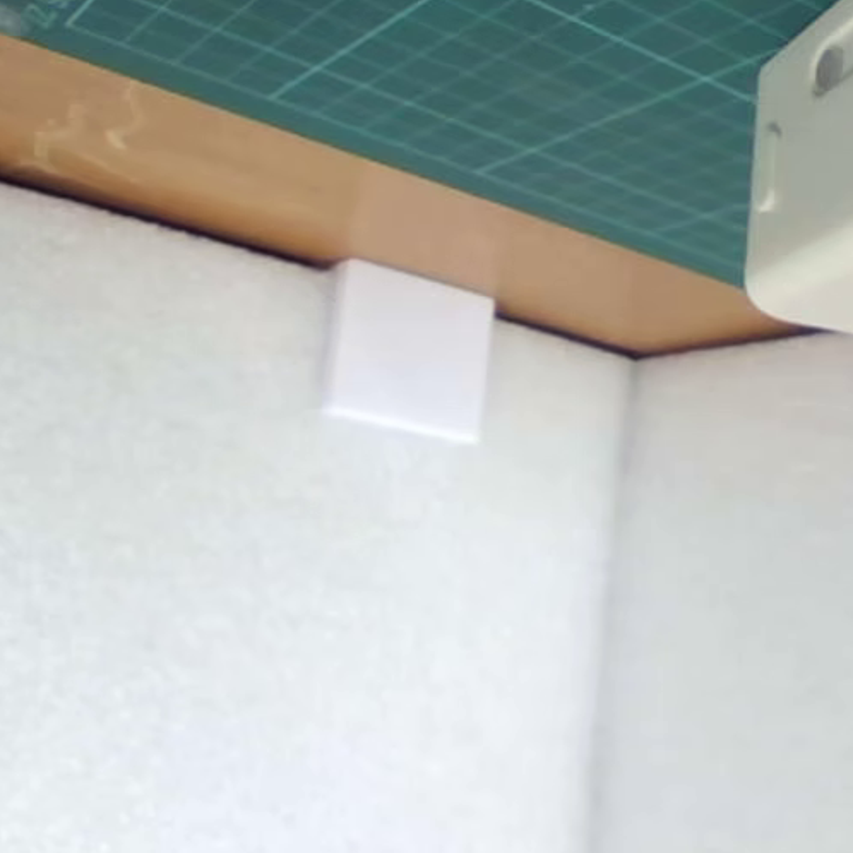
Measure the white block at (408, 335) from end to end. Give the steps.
Physical size ≈ 6.2 cm
Edges: (393, 426), (419, 278)
Size in pixels = √((419 - 393)² + (426 - 278)²) = 150 px
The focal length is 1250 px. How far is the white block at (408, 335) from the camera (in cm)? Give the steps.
Distance = focal length · physical size / size in pixels = 1250 · 6.2 / 150 = 51.7 cm
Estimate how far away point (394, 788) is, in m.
0.50
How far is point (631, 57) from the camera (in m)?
0.31
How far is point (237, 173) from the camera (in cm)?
43.3
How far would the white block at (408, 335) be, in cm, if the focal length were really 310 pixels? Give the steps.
Distance = focal length · physical size / size in pixels = 310 · 6.2 / 150 = 12.8 cm
